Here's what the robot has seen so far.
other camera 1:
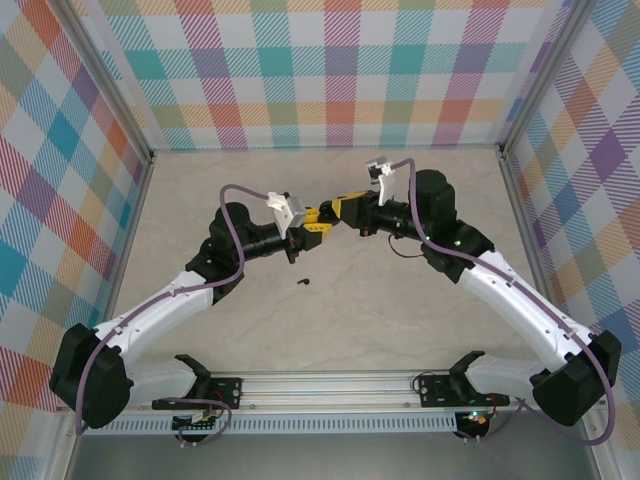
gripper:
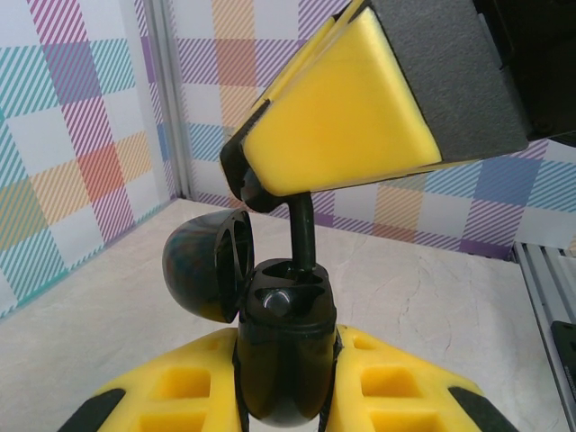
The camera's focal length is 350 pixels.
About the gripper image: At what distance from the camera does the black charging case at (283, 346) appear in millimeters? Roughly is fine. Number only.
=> 62
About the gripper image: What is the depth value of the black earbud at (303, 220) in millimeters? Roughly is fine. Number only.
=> 86
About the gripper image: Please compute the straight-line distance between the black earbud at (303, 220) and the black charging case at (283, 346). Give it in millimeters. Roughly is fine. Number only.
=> 33
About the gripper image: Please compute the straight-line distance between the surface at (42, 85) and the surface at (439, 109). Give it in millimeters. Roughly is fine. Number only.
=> 635
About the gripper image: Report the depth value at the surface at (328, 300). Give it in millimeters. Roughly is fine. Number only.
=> 75
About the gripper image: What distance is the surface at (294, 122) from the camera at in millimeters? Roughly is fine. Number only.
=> 74
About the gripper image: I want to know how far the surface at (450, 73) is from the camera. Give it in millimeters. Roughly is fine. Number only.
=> 74
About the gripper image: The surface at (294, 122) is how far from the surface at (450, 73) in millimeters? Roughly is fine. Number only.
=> 35
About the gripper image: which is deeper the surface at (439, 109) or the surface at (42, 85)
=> surface at (42, 85)
